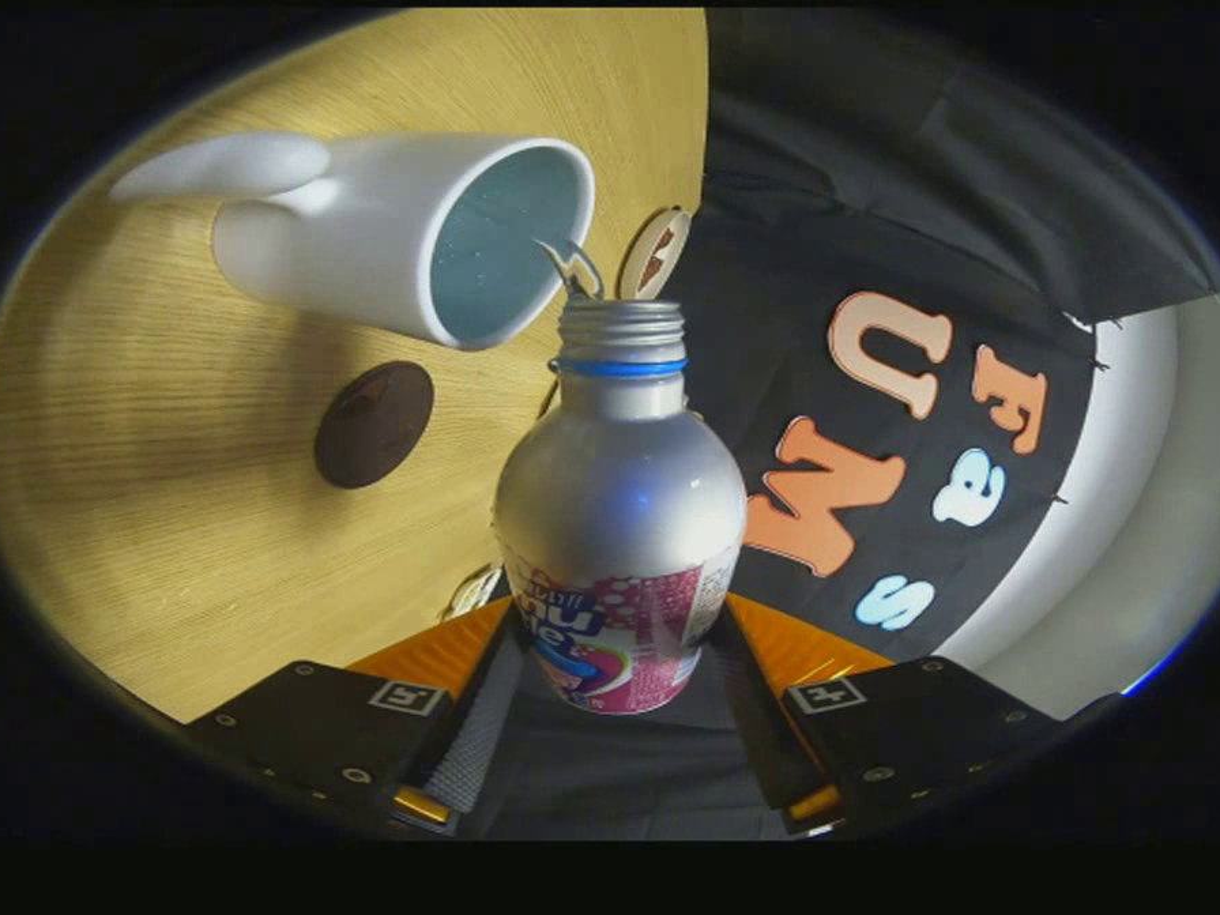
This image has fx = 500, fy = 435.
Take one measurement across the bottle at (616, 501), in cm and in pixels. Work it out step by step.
Physical size: about 5.6 cm
Opposite edges: (506, 465), (741, 543)
Size in pixels = sqrt((741 - 506)^2 + (543 - 465)^2) = 248 px
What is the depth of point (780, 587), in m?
0.754
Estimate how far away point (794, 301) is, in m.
0.756
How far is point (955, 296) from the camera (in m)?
0.690
